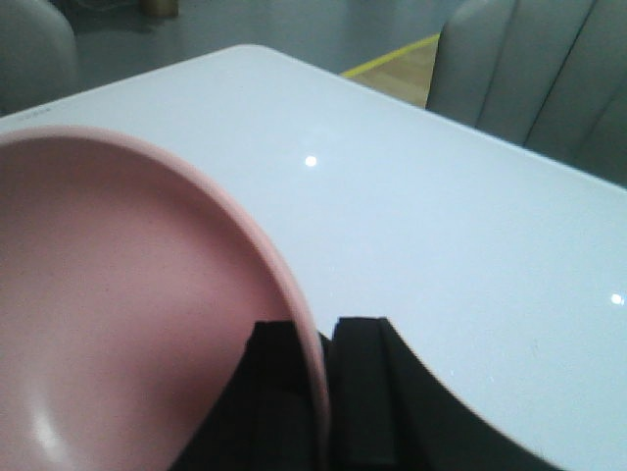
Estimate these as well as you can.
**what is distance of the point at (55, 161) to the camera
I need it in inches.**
4.9 in

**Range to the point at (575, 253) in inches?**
18.9 in

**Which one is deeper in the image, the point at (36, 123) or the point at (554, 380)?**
the point at (36, 123)

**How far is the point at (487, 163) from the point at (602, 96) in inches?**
19.5 in

